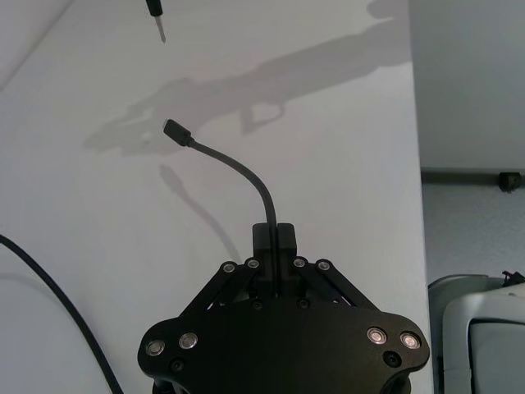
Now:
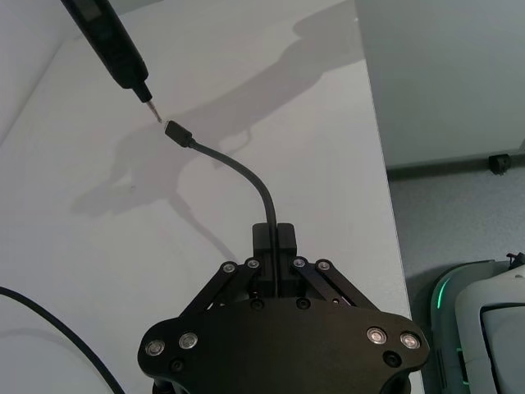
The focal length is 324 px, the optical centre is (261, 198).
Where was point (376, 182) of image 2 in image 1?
[407, 175]
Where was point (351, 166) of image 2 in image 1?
[383, 154]
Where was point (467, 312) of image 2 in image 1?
[455, 322]
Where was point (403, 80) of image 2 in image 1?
[429, 82]
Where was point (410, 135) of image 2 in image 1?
[426, 140]
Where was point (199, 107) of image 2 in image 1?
[228, 72]
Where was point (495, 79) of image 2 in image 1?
[524, 94]
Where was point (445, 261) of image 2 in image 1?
[438, 270]
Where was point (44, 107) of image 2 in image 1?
[63, 51]
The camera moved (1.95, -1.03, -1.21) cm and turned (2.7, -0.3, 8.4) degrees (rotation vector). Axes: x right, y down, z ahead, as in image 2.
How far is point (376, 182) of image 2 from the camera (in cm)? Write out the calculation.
Match in image 1: (407, 175)
Lens distortion: small
With the camera's turn undone = (407, 175) rotated by (-2.7, 0.3, -8.4) degrees = (405, 169)
Shift in x = 405 − 376 = 29 px
Pixels from centre = 405 − 261 = 144 px
Depth = (focal length × move right − pixels from centre × move ahead) / shift = (324 × 1.95 − 144 × (-1.21)) / 29 = (631.8 − (-174.24)) / 29 = 806.04 / 29 = 27.8 cm
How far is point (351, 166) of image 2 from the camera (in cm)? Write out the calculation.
Match in image 1: (383, 154)
Lens distortion: small
With the camera's turn undone = (383, 154) rotated by (-2.7, 0.3, -8.4) degrees = (378, 152)
Shift in x = 378 − 351 = 27 px
Pixels from centre = 378 − 261 = 117 px
Depth = (focal length × move right − pixels from centre × move ahead) / shift = (324 × 1.95 − 117 × (-1.21)) / 27 = (631.8 − (-141.57)) / 27 = 773.37 / 27 = 28.6 cm
